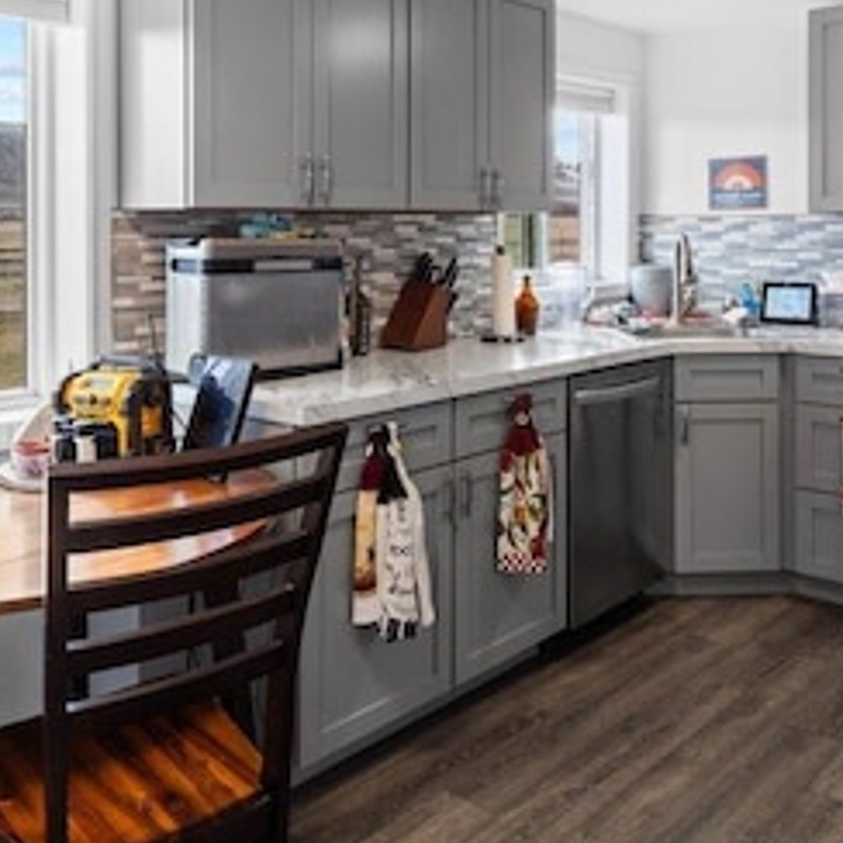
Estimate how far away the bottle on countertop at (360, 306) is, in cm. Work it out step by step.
Edge pixels: (360, 256), (359, 357)
Physical span ~ 32.6 cm
Span in the image = sqrt((360 - 359)**2 + (357 - 256)**2) = 101 px
Focal length ~ 1050 px
Depth = focal length * physical span / span in the image = 1050 * 32.6 / 101 = 338.9 cm
